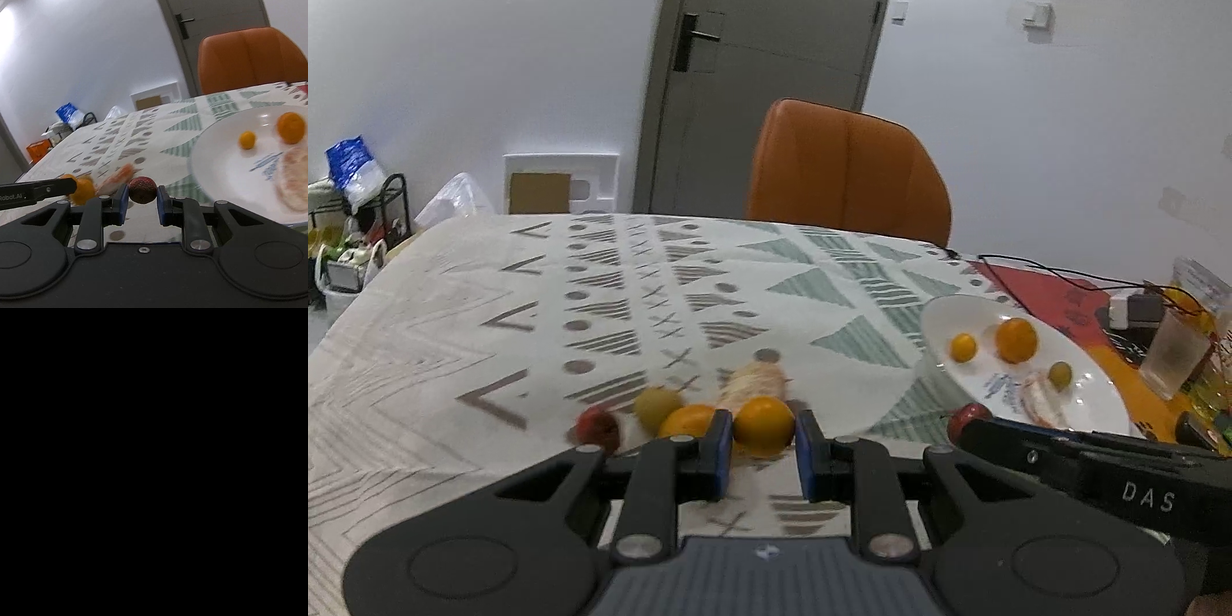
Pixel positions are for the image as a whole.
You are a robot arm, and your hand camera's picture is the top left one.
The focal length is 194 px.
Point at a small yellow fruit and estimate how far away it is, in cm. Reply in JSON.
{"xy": [247, 140], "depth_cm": 22.5}
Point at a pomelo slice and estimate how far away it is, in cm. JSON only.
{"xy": [297, 178], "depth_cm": 14.1}
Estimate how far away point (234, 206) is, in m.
0.083
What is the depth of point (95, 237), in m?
0.061
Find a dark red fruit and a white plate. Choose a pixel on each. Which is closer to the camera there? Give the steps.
Dark red fruit: at (142, 189), depth ~ 12.6 cm
White plate: at (203, 178), depth ~ 18.2 cm
Compare the depths: 12.6 < 18.2
Closer: dark red fruit
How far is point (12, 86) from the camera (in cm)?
206.6
